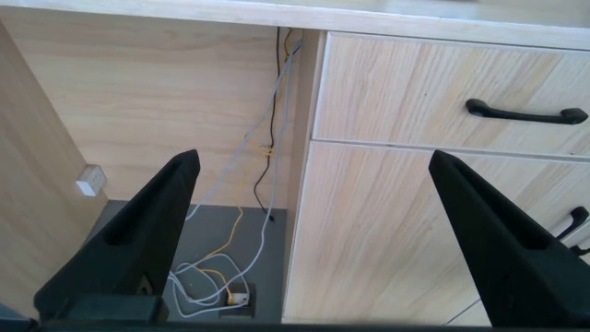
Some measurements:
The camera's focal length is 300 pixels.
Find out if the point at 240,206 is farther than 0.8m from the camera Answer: Yes.
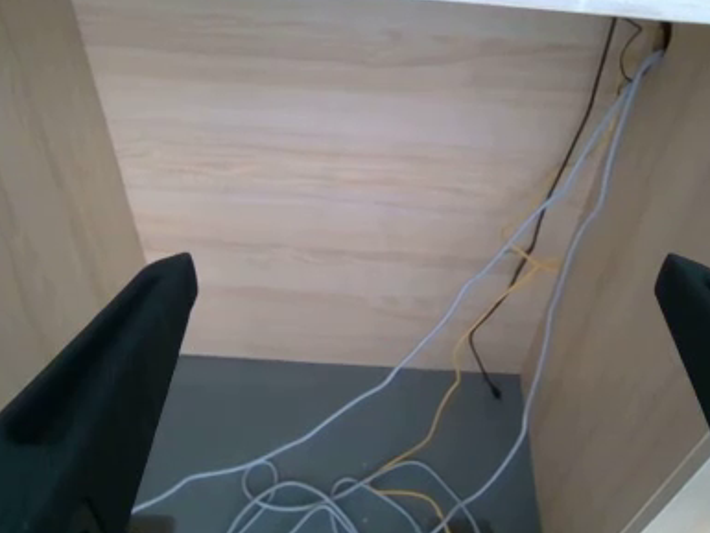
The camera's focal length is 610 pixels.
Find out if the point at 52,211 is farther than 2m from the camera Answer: No.
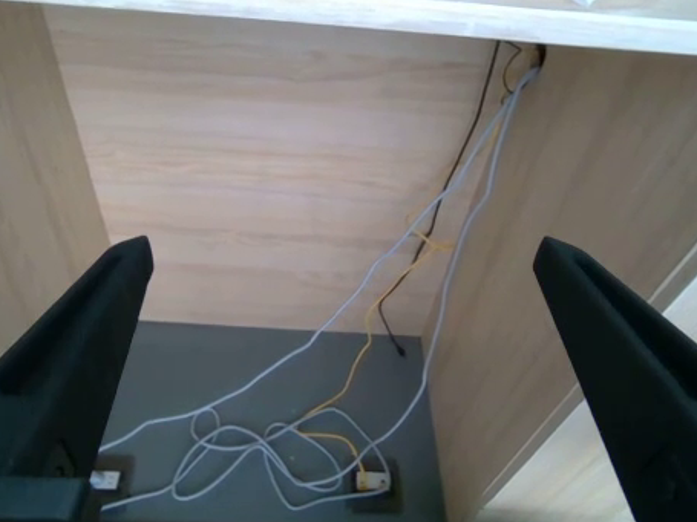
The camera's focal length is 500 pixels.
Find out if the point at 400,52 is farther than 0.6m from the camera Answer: Yes.
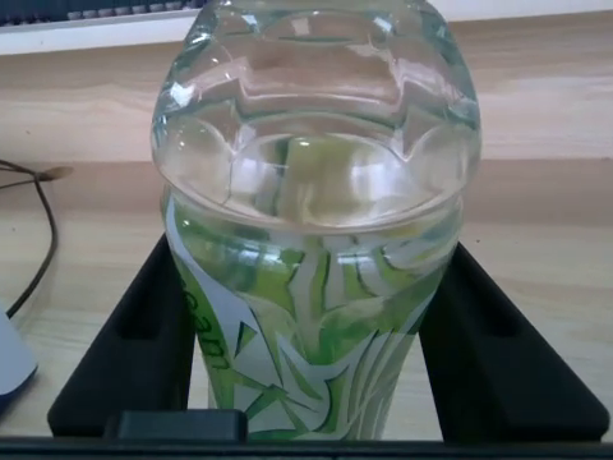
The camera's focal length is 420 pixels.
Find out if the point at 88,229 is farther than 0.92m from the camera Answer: No.
